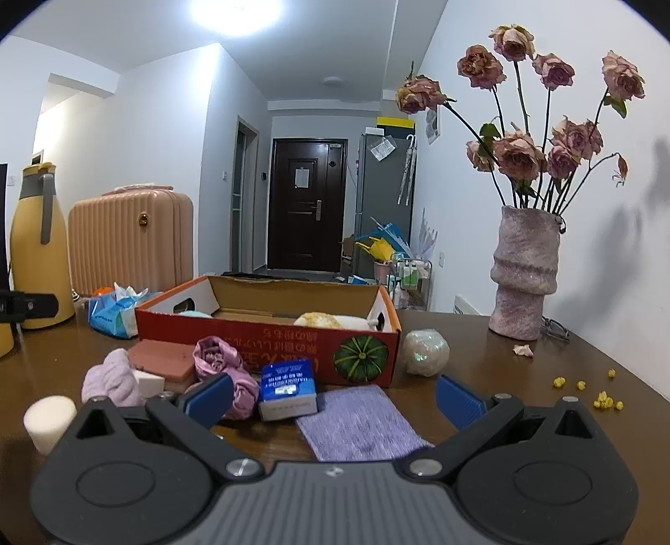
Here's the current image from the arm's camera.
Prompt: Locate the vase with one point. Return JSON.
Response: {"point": [526, 272]}

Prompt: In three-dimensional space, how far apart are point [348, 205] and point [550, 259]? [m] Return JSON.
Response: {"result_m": 4.4}

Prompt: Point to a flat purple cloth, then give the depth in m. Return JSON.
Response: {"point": [360, 423], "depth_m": 0.2}

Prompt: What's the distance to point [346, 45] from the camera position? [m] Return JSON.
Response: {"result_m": 2.3}

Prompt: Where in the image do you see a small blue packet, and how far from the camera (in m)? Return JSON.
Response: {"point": [287, 390], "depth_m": 0.3}

